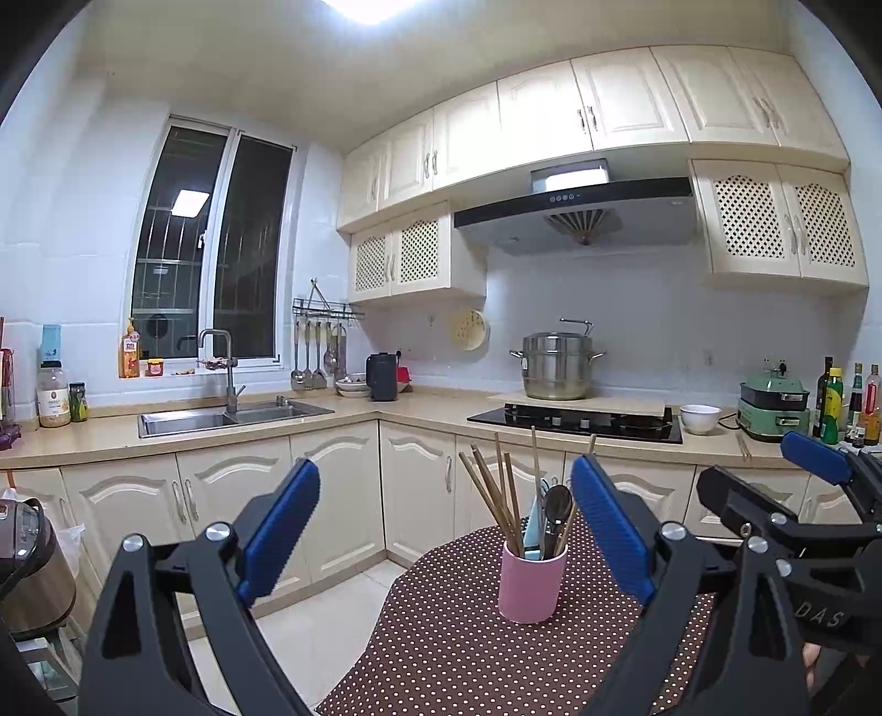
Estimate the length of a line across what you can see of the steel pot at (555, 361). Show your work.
Real size: about 26.6 cm
Opposite edges: (522, 380), (592, 349)
Size in pixels = sqrt((592 - 522)^2 + (380 - 349)^2) = 77 px
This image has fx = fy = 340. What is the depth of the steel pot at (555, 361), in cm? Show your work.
Depth = focal length * real size / size in pixels = 340 * 26.6 / 77 = 117.5 cm
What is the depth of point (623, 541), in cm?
8.1
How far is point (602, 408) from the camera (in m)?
0.956
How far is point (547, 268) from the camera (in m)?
1.402
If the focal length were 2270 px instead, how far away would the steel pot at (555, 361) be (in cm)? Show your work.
Depth = focal length * real size / size in pixels = 2270 * 26.6 / 77 = 784.2 cm
